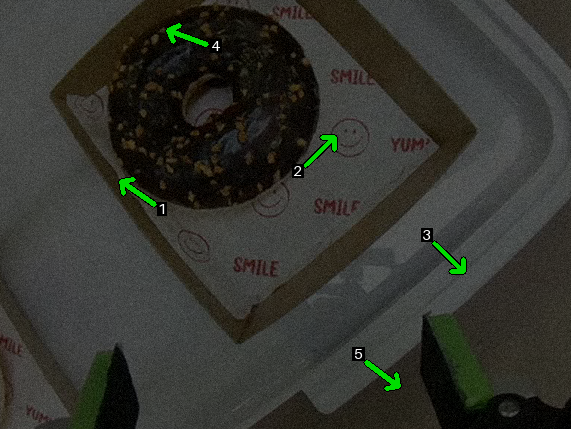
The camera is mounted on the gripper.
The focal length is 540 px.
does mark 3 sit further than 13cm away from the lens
Yes
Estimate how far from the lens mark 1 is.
~22.5cm
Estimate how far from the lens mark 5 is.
~23.9cm
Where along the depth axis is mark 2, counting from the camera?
~24.1cm
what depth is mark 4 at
~22.1cm
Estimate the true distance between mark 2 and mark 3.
~8.3cm
